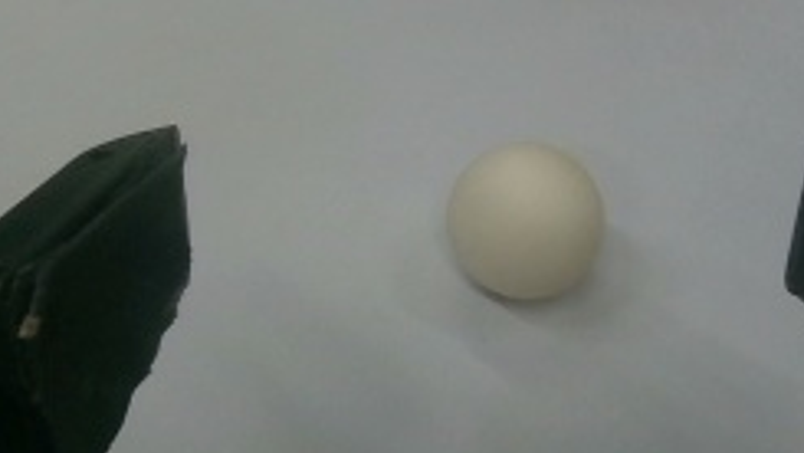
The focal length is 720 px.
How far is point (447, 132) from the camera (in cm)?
23.8
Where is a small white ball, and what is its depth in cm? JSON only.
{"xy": [526, 211], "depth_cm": 16.7}
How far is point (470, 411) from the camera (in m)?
0.17
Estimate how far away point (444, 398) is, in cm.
17.0
